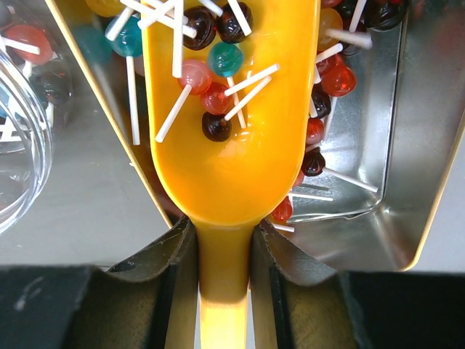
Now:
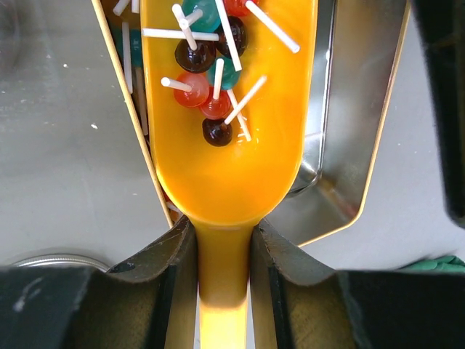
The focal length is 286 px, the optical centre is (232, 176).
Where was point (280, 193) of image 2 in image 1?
moved
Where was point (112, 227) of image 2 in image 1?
[145, 245]
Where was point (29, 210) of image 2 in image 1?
[76, 231]
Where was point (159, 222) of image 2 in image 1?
hidden
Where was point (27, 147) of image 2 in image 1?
[76, 182]
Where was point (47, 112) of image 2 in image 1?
[92, 154]
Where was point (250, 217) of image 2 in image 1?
moved
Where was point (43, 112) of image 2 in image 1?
[89, 154]
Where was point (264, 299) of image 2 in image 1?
on the gripper
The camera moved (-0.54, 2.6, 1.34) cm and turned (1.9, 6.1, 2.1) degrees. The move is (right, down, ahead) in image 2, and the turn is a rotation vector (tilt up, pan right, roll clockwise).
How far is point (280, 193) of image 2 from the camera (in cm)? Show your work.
Same point in image 1: it moved, so can't triangulate
Estimated depth: about 11.3 cm
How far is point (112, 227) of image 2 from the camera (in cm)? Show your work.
Same point in image 1: (145, 245)
Lens distortion: small
Without the rotation = (145, 245) rotated by (-1.9, -6.1, -2.1) degrees = (112, 262)
Shift in y = 262 - 227 = 35 px
Pixels from centre = 262 - 176 = 86 px
Depth = (focal length * move down - pixels from centre * move ahead) / shift = (286 * 2.6 - 86 * 1.34) / 35 = (743.6 - 115.24) / 35 = 628.36 / 35 = 18.0 cm
